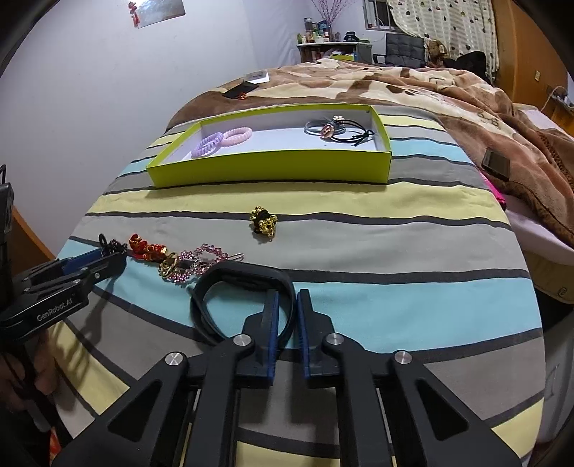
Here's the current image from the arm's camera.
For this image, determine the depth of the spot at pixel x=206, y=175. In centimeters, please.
The depth is 22.2cm.
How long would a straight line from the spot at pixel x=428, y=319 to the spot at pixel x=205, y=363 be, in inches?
Close to 4.7in.
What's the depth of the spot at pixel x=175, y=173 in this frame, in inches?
Close to 8.9in.
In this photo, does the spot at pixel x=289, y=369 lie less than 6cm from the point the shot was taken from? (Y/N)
N
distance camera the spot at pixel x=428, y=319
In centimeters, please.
Roughly 10.4cm from the viewpoint.
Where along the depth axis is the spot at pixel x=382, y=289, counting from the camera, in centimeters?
That's 12.4cm.
